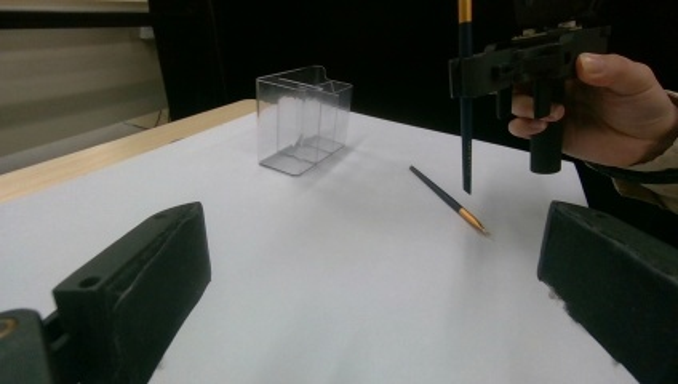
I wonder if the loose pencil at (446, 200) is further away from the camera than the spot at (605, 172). Yep.
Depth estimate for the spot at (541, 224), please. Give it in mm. 361
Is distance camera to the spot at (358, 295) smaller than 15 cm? Nope.
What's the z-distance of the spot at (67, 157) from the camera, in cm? 42
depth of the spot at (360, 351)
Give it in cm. 21
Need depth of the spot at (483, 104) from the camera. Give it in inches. 33
